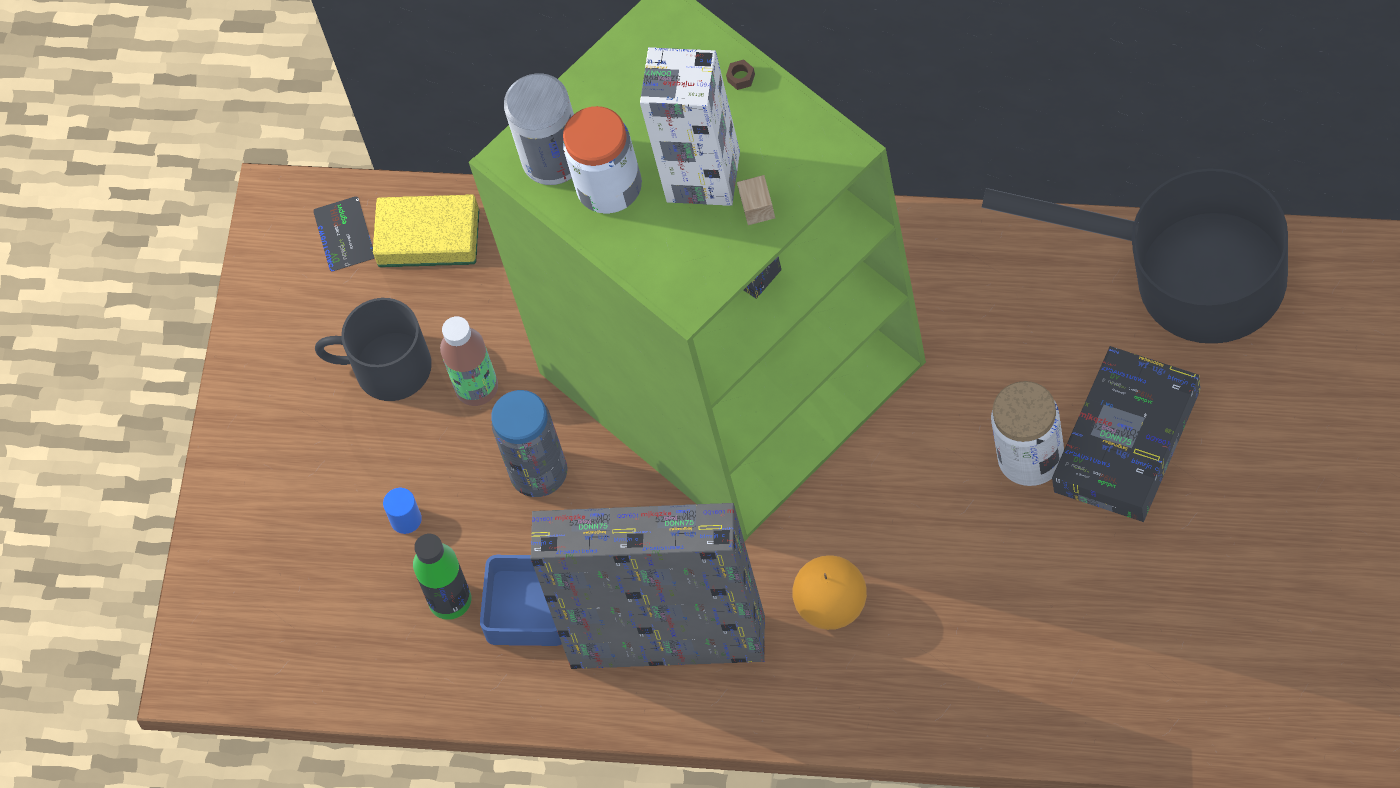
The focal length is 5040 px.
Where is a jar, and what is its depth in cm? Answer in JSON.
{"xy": [601, 160], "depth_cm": 506.2}
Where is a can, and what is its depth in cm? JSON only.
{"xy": [540, 126], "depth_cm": 507.5}
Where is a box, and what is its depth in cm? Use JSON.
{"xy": [690, 126], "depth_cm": 500.5}
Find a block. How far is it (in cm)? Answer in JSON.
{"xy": [756, 200], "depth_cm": 510.8}
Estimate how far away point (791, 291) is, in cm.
527.0
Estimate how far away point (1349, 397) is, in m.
5.49
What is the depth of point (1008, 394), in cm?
540.9
